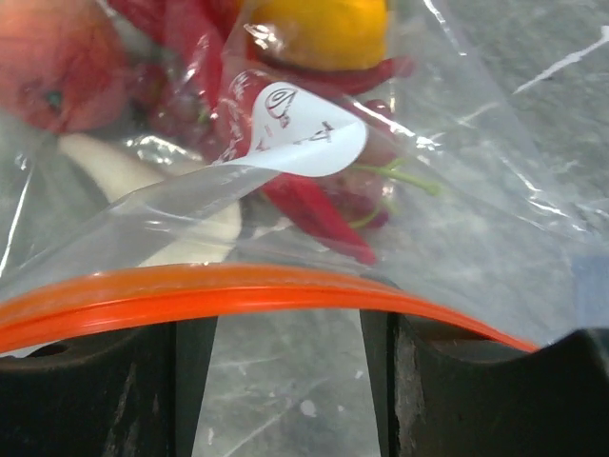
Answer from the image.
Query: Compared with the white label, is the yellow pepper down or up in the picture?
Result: up
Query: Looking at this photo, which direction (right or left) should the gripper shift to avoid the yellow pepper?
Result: left
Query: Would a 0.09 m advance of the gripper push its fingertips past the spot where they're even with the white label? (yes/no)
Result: Yes
